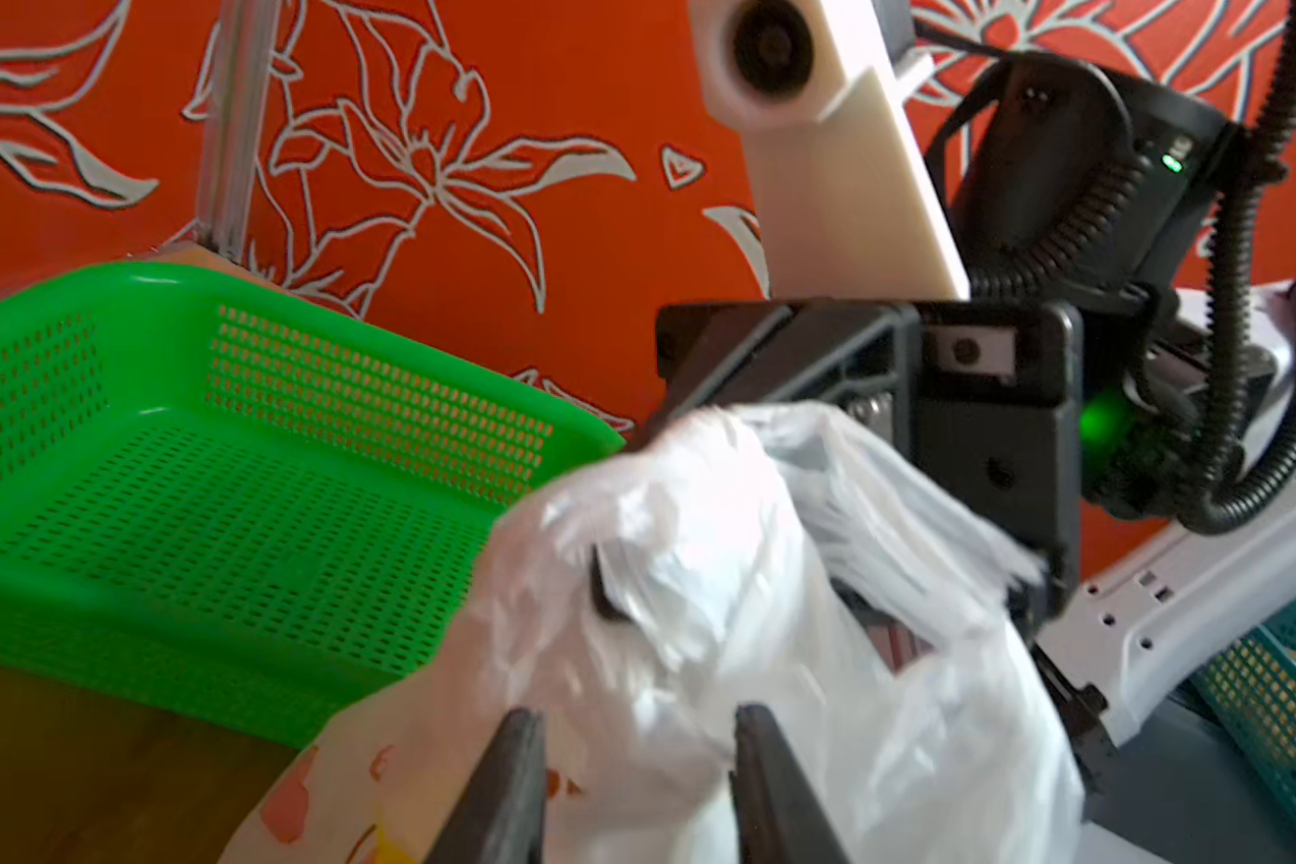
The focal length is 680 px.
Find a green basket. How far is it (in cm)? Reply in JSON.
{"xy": [159, 486], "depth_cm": 42.6}
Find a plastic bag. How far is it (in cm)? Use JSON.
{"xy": [769, 500], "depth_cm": 11.1}
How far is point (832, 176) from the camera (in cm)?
16.1
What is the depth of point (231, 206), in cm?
72.5
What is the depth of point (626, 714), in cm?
9.5
